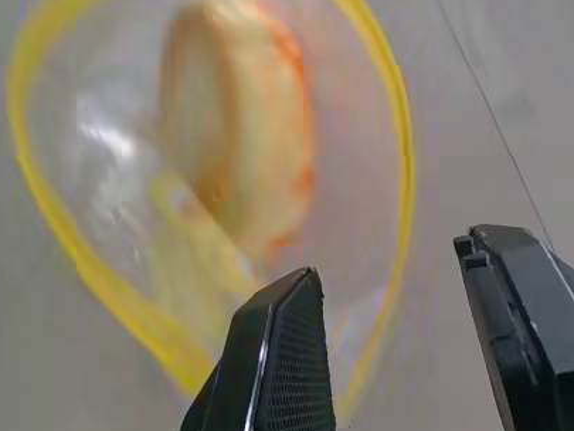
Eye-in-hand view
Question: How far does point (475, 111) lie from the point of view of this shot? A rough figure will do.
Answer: 0.31 metres

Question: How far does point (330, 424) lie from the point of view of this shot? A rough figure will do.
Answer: 0.09 metres

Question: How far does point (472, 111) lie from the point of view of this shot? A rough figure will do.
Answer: 0.31 metres

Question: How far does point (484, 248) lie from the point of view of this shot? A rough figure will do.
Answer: 0.08 metres

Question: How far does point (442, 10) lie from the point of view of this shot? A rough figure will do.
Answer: 0.32 metres

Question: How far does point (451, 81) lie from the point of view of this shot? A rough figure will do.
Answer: 0.31 metres

